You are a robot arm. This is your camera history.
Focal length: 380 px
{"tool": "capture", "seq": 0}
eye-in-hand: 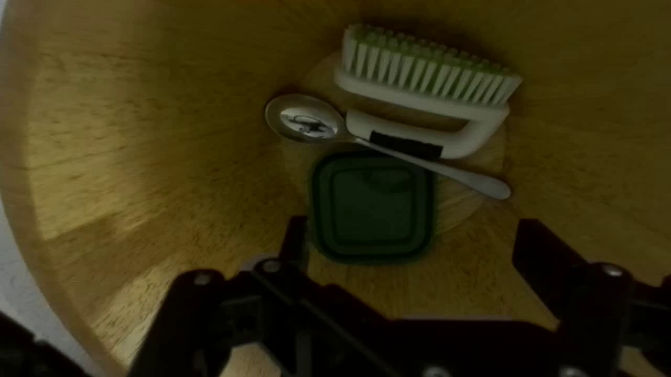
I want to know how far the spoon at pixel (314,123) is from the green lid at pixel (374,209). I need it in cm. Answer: 7.5 centimetres
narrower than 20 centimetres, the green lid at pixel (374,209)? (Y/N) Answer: Y
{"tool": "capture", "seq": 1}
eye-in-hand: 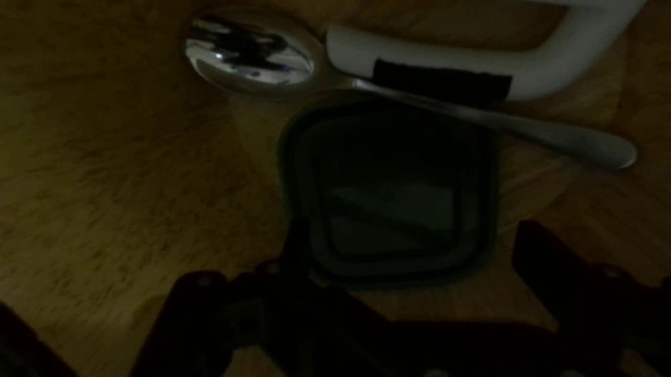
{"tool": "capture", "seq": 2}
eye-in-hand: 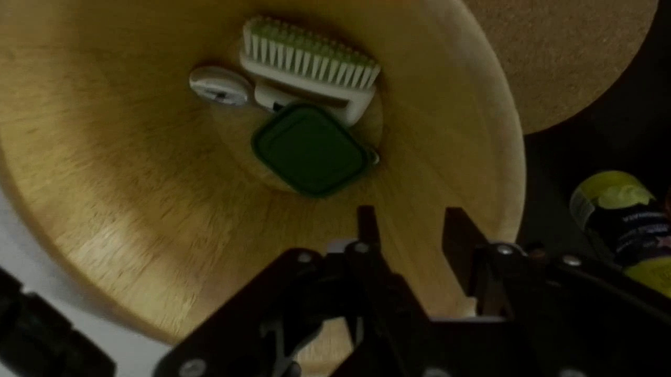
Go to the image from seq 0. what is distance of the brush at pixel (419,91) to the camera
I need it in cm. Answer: 22.3 centimetres
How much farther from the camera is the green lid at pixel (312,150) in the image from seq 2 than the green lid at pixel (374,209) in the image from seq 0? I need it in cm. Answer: 6.0 centimetres
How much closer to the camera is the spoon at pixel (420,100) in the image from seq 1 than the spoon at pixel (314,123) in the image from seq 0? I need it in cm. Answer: 10.9 centimetres
